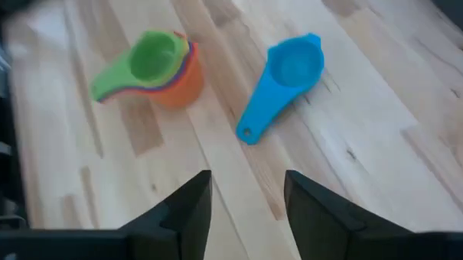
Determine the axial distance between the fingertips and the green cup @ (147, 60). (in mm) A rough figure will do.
217 mm.
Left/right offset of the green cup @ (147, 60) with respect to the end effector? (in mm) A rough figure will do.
Left: 105 mm.
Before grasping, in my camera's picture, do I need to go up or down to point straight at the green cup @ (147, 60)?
Up.
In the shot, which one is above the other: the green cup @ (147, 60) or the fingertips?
The green cup @ (147, 60).
